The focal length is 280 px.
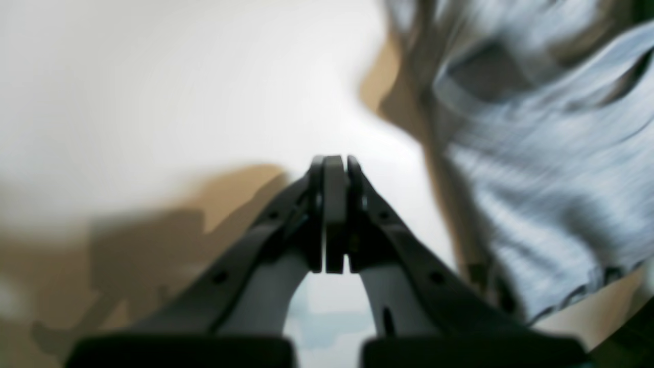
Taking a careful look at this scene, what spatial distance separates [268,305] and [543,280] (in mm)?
177

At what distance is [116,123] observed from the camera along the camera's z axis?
0.124m

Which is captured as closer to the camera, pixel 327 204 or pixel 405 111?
pixel 327 204

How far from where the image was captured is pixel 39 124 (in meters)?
0.119

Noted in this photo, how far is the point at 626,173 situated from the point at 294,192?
0.198 metres

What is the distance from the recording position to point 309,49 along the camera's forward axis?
5.26 inches

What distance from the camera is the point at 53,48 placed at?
0.115 meters

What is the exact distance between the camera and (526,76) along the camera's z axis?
0.140 metres

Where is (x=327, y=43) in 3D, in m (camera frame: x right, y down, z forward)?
(-0.002, -0.070, 0.135)

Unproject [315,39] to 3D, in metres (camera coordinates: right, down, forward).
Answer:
(-0.008, -0.071, 0.133)

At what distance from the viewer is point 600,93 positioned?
0.146 m

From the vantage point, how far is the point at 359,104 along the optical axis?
0.142 meters

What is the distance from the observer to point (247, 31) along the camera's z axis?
128mm

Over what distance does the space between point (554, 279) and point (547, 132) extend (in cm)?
9.3

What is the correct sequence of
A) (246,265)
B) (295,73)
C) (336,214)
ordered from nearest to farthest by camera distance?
1. (246,265)
2. (336,214)
3. (295,73)

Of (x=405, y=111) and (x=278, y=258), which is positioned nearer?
(x=278, y=258)

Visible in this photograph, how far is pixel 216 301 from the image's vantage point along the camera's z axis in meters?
0.057

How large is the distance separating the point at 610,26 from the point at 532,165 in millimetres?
81

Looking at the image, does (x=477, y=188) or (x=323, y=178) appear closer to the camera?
(x=323, y=178)

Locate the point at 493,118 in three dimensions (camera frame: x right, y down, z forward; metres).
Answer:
(0.084, -0.036, 0.144)

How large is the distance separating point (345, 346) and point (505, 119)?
15.5 cm

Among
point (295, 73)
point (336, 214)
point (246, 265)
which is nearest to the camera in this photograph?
point (246, 265)

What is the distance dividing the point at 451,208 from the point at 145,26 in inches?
6.97
